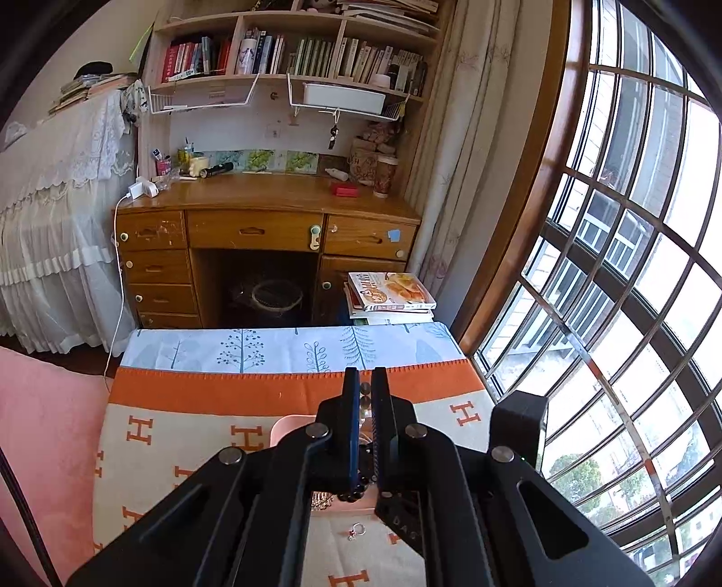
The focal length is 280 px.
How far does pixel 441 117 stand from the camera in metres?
0.756

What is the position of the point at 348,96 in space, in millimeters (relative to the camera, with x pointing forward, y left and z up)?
(811, 40, 773)

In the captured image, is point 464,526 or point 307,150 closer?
point 464,526

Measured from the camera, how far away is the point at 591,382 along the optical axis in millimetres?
509

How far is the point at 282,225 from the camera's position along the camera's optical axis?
0.877m

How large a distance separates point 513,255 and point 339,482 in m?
0.881

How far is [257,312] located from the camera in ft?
3.909

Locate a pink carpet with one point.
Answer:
(45, 429)

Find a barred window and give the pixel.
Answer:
(632, 271)

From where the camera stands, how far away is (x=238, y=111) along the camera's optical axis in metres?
0.979

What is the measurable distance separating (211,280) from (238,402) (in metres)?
0.913

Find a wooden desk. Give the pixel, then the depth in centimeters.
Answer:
(271, 212), 84.3 centimeters

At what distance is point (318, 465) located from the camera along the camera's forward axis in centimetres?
6.8

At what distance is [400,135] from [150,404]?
4.358 feet

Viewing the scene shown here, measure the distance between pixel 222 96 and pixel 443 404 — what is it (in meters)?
1.415

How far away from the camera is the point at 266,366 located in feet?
1.422

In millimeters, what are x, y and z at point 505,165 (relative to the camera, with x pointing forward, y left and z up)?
(703, -457, 442)

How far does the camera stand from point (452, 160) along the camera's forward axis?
0.806 metres

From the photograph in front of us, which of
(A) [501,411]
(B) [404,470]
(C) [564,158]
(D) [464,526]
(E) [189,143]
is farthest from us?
(E) [189,143]

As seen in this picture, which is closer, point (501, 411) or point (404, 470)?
point (404, 470)
